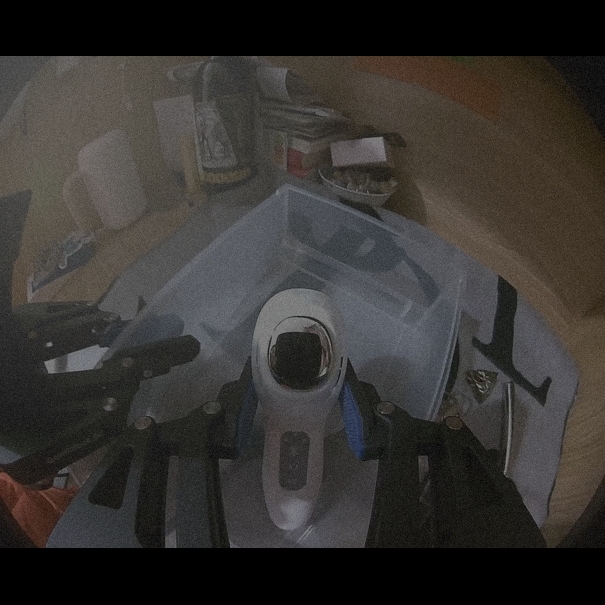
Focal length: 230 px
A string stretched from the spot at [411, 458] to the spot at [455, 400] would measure 15.8 cm.
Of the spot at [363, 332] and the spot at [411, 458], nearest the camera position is the spot at [411, 458].
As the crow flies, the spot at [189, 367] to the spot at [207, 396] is 2.8 cm.
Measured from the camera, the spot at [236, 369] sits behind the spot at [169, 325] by 3.8 cm.
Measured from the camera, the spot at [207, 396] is 15.6 cm away.
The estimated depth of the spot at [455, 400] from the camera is 16.0 cm.
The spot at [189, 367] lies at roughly 16.5 cm from the camera.
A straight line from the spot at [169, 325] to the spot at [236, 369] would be 6.2 cm long.
